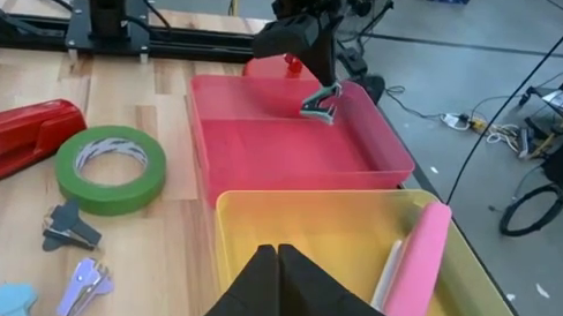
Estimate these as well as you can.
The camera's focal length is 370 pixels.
> What's the grasp width for the green tape roll near <104, 200>? Round it.
Looks like 12 centimetres.
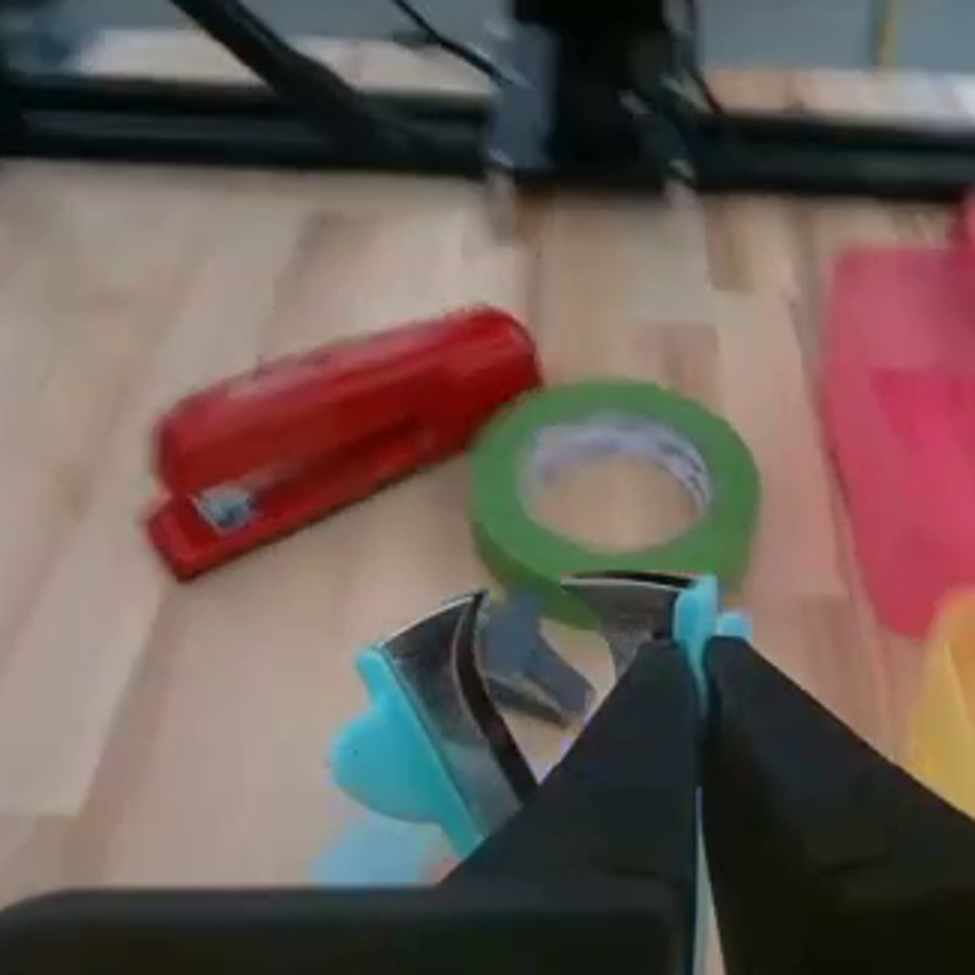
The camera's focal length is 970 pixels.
> What's the grasp width for the red stapler near <313, 430>? Round it.
Looks like 6 centimetres.
